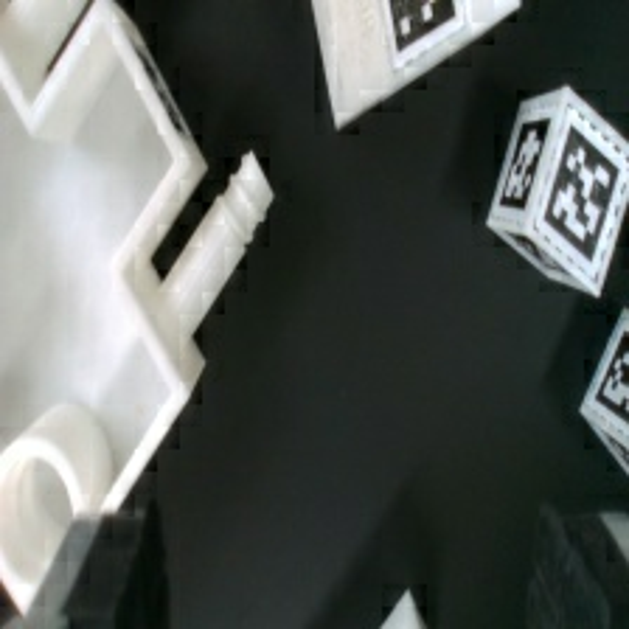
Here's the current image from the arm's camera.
Q: the depth at point (419, 386)?
A: ~0.184 m
Q: Would you say point (380, 543) lies more than 0.1 m from where the camera is? Yes or no?
A: yes
Q: Is the camera closer to point (122, 534) than to point (380, 40)? Yes or no?
A: yes
